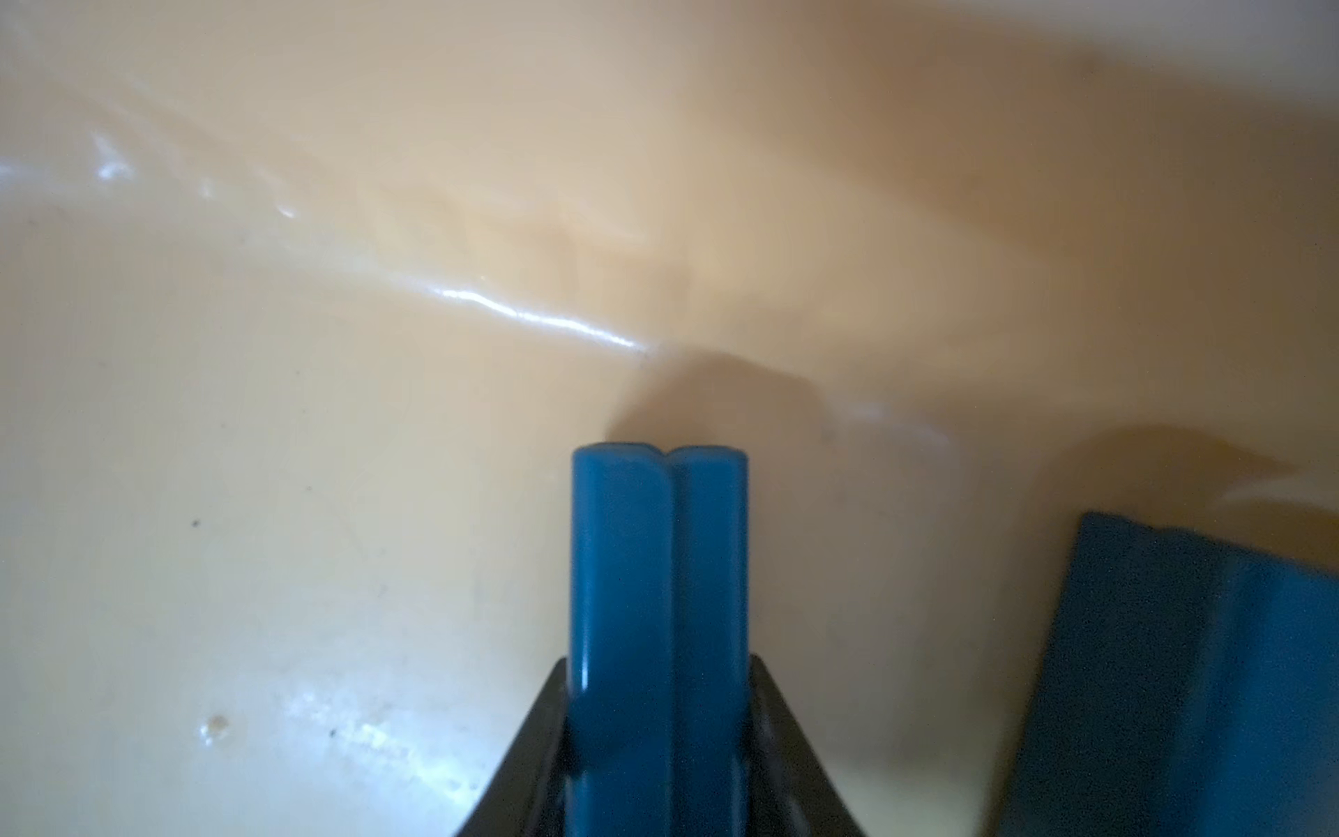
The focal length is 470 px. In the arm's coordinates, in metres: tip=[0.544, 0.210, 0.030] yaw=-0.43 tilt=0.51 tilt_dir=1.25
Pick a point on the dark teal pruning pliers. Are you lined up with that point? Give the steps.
Dark teal pruning pliers: pixel (660, 549)
Where the gripper would land: (663, 683)
Gap right in the picture ~ 0.001 m
Gap up in the picture ~ 0.030 m
Picture right, in the arm's axes = (cos(yaw), sin(yaw)) = (cos(-0.43), sin(-0.43)) = (0.909, -0.417)
Picture up, in the arm's axes = (-sin(yaw), cos(yaw)) = (0.417, 0.909)
Move = gap right * picture right + gap up * picture up = 0.001 * (0.909, -0.417) + 0.030 * (0.417, 0.909) = (0.013, 0.027) m
Goal = tip + move = (0.544, 0.210) + (0.013, 0.027) = (0.557, 0.237) m
Length of the move = sqrt(0.013**2 + 0.027**2) = 0.030 m
Lined up (within 0.02 m)? 0.030 >= 0.02, so no
